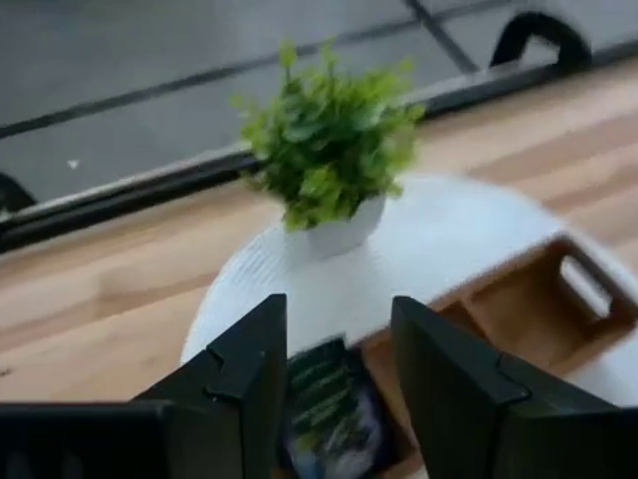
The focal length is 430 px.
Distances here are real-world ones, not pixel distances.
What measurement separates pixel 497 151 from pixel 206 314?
0.996ft

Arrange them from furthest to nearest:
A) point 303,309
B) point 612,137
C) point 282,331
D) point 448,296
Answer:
point 612,137 > point 303,309 > point 448,296 > point 282,331

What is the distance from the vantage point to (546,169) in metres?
0.397

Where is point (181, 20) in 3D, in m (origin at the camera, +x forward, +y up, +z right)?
(2.046, 1.051, -0.663)

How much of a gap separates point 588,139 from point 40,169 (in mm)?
1751

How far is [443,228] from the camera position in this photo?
36.8cm

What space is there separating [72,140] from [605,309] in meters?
1.840

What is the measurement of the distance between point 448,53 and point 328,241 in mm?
1788

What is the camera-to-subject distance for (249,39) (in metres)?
1.951

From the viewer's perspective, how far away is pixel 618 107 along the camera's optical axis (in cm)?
43.5

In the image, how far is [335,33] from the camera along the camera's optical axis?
194.3 centimetres

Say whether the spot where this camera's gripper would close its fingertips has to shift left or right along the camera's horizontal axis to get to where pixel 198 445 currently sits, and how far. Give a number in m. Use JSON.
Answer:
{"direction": "left", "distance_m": 0.019}

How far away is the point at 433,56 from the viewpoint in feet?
6.017

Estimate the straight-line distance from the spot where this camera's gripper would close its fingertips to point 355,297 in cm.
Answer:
23.1

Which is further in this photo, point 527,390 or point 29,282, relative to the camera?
point 29,282

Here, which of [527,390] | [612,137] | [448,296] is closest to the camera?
[527,390]

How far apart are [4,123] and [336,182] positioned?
2.009 m

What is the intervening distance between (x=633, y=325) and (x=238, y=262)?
0.907 feet

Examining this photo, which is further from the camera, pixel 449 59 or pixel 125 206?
pixel 449 59

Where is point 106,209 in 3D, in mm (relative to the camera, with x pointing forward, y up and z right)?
(378, 27, -190)

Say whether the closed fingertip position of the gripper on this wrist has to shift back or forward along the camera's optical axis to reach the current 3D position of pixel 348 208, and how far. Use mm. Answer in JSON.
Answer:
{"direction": "forward", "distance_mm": 166}

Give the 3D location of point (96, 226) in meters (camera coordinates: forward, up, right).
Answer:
(0.383, 0.011, -0.202)

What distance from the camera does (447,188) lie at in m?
0.390

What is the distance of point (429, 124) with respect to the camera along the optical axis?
17.03 inches

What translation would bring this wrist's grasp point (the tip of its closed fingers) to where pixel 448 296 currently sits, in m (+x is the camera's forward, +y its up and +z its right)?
(0.176, -0.017, 0.078)

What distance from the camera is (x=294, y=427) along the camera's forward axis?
242mm

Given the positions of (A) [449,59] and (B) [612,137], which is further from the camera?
(A) [449,59]
